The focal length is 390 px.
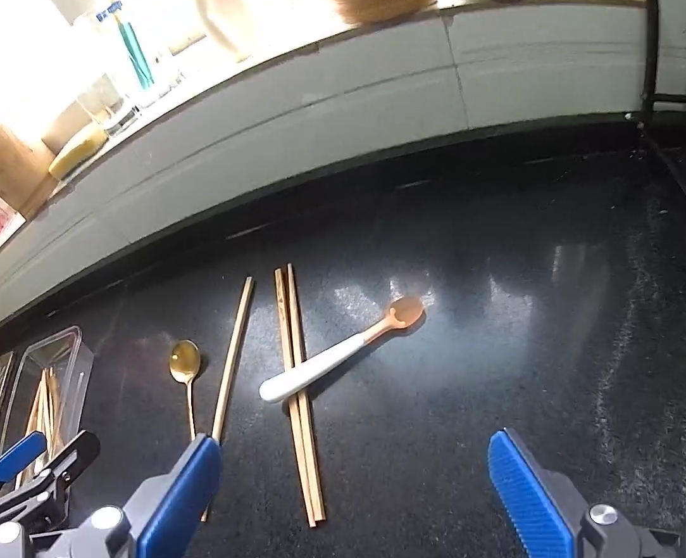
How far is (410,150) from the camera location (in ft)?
1.23

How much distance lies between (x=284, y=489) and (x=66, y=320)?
1.737ft

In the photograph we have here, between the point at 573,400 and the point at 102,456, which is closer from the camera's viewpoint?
the point at 573,400

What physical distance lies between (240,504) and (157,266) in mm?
355

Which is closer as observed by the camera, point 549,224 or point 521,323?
point 521,323

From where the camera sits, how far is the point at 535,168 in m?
0.36

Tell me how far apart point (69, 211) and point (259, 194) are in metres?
0.28

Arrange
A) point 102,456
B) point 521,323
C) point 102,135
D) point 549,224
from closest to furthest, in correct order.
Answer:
1. point 521,323
2. point 549,224
3. point 102,456
4. point 102,135

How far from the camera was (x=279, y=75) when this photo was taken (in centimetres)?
32.1

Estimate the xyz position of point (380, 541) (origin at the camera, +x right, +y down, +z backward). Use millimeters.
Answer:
(24, 173, -214)

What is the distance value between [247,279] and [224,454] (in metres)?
0.18

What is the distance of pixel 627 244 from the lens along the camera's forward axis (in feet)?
0.90

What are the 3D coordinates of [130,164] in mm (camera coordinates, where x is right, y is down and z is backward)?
(-243, -139, -386)

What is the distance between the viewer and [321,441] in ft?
0.90

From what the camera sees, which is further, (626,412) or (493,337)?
(493,337)

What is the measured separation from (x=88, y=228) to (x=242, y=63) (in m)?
0.32

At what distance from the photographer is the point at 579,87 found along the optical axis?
0.30 meters

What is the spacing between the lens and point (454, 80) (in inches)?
12.58

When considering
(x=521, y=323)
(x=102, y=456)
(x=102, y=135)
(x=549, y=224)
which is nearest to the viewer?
(x=521, y=323)

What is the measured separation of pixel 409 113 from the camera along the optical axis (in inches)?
13.84

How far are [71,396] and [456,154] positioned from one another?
53.2 centimetres

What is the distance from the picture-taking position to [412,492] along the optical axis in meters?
0.23

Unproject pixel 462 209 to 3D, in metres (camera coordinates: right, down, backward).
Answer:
(0.114, -0.069, -0.358)
